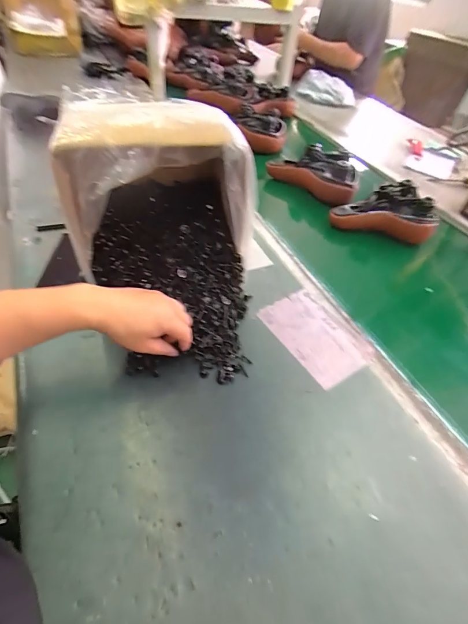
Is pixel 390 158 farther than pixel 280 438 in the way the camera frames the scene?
Yes

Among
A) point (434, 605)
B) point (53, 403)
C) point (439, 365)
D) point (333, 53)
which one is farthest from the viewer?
point (333, 53)

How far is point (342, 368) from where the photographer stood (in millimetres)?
515

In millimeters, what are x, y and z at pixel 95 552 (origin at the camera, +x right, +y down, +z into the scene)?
(-144, 248, 335)

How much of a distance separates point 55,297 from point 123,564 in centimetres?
29.7

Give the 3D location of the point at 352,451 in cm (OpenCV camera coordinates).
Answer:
(15.6, 18.4, 42.8)

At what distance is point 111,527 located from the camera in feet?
1.149

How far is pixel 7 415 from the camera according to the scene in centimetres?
103.4

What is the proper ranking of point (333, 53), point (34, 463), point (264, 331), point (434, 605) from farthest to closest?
point (333, 53), point (264, 331), point (34, 463), point (434, 605)

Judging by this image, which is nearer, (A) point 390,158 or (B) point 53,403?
(B) point 53,403

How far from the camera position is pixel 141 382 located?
47.0 cm

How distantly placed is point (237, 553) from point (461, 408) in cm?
91.3

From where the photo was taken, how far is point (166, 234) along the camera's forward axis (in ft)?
1.846

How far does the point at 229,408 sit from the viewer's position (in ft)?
1.486

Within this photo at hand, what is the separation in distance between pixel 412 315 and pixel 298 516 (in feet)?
2.852

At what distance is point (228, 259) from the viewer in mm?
576

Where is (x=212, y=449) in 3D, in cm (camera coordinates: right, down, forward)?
(-2.7, 17.5, 41.4)

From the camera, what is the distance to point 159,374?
47.9cm

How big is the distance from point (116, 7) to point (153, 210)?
986mm

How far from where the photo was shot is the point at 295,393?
18.66 inches

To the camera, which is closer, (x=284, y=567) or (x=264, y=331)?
(x=284, y=567)

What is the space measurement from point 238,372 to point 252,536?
20.5cm
